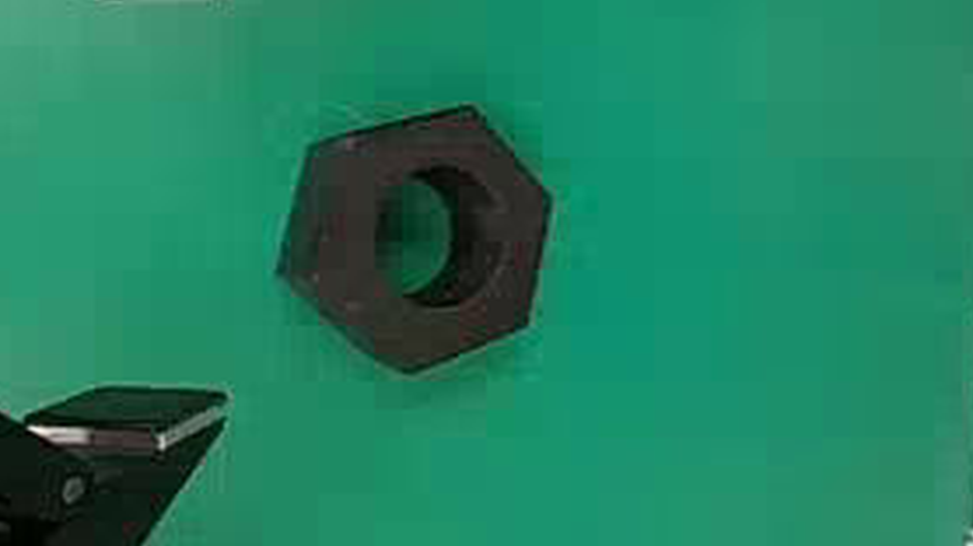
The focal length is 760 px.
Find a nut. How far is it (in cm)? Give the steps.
Position in the image: (341, 239)
Edge pixels: (282, 275), (547, 213)
Size in the image = sqrt((547 - 282)**2 + (275 - 213)**2) = 272 px
Actual size ~ 9.8 cm
Distance from the camera = focal length * actual size / size in the image = 760 * 9.8 / 272 = 27.4 cm
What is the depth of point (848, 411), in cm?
45.5
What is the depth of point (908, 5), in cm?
49.7
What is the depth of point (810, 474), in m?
0.44
